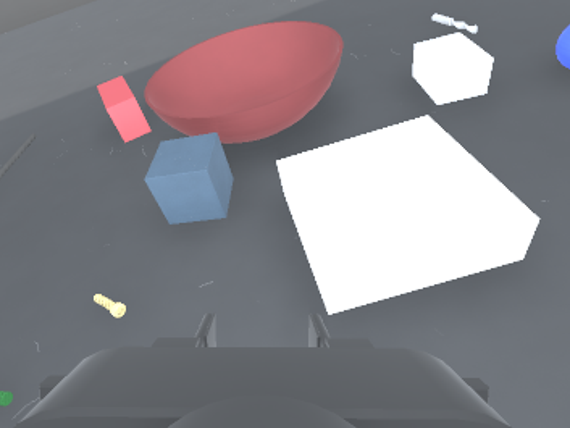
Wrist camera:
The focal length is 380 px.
Question: distance camera the surface at column 21, row 112
Don't use digits.
Answer: Five hundred forty-five millimetres

Question: What's the distance between the cube at column 191, row 178 and the block at column 451, row 68? Don't use digits.
Answer: Two hundred thirty-six millimetres

Question: Next, the distance between the bowl at column 247, row 79 and the surface at column 21, row 112. Don't use digits.
Answer: Three hundred seventy-three millimetres

Question: Can you see whether the block at column 451, row 68 or the cube at column 191, row 178 is farther from the camera?
Answer: The block

Question: Who's closer to the camera, the bowl at column 247, row 79 or the box at column 399, row 214?
Answer: The box

Question: Estimate how far the box at column 399, row 214 lies from the surface at column 504, row 136 in the physical scene. Don't use digits.
Answer: One hundred forty-seven millimetres

Question: What's the distance to the bolt at column 110, row 306 from the camera position? Don't use digits.
Answer: Two hundred forty-four millimetres

